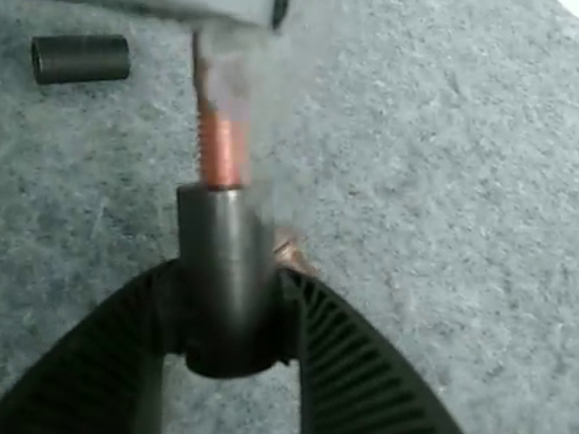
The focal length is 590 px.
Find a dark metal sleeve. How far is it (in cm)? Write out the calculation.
Pixel: (63, 58)
Edge pixels: (32, 61), (128, 55)
Size in pixels = √((128 − 32)² + (61 − 55)²) = 96 px
Physical size ≈ 3.4 cm
Depth = focal length × physical size ÷ size in pixels = 590 × 3.4 ÷ 96 = 20.9 cm
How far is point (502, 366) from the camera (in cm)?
21.8
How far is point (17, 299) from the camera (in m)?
0.172
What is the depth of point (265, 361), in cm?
11.0
